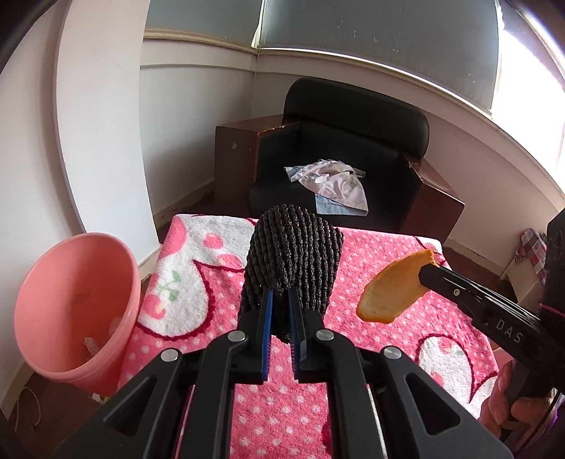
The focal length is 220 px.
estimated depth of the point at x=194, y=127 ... 1014 millimeters
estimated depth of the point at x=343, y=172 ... 854 millimeters
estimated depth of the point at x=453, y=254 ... 1266 millimeters
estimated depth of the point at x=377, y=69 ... 857 millimeters
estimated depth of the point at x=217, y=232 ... 325 millimeters
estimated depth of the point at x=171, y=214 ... 1091 millimeters
